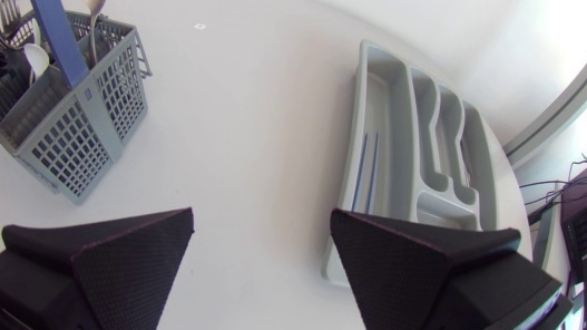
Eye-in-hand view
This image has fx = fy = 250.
| the surface at (303, 78) camera range | 36.2 cm. |
| estimated depth of the surface at (104, 172) | 20.6 cm. |
| more distant of the surface at (266, 28) / the surface at (214, 170) | The surface at (266, 28). |
| foreground pick, the surface at (473, 130) vs the surface at (293, 174) | The surface at (293, 174). |
| the surface at (104, 172)–the surface at (266, 28) distance | 35.6 cm. |
